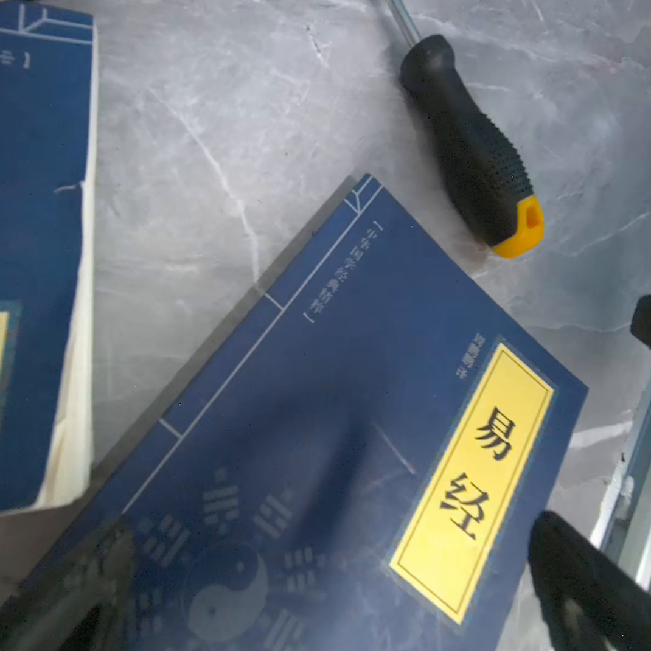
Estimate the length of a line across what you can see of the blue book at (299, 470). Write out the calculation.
Actual span ≈ 13.4 cm
Edge pixels: (193, 380), (498, 638)
Span in pixels = sqrt((498 - 193)^2 + (638 - 380)^2) = 399 px
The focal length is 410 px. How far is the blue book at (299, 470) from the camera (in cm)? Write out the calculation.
Depth = focal length * actual span / span in pixels = 410 * 13.4 / 399 = 13.8 cm
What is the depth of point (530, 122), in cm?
22.6
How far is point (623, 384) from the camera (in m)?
0.22
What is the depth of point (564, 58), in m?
0.25
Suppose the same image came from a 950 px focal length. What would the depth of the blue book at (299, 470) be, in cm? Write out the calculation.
Depth = focal length * actual span / span in pixels = 950 * 13.4 / 399 = 31.9 cm
